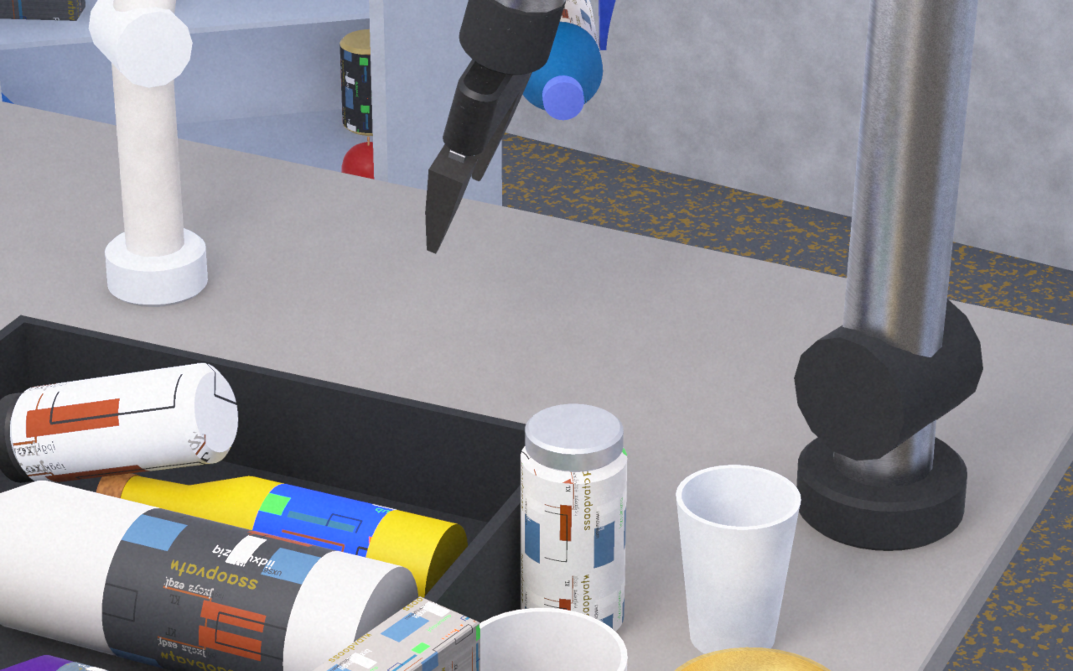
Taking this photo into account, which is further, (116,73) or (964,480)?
(116,73)

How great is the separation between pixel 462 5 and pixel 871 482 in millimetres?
1216

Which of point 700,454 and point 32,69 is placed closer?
point 700,454

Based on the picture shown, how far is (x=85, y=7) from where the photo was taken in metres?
2.906

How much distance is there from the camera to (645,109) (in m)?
4.250

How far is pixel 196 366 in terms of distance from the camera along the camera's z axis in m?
1.601

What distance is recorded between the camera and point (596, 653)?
140.6 cm

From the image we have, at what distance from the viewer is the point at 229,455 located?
5.740 ft

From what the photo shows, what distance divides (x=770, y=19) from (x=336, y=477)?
245.7 centimetres

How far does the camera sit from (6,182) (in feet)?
7.053

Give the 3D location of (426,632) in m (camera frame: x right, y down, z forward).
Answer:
(-0.052, 0.140, 1.268)

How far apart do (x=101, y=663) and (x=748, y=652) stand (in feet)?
1.220

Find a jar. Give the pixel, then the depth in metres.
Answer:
[574,512], 1.521 metres

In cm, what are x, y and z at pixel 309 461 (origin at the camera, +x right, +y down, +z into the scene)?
(-14.6, 8.1, 172.5)

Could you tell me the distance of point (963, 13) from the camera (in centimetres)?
152.2

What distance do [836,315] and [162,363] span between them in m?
0.505

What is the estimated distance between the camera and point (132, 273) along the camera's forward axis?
1.941 meters

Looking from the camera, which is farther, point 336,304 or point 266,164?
point 266,164
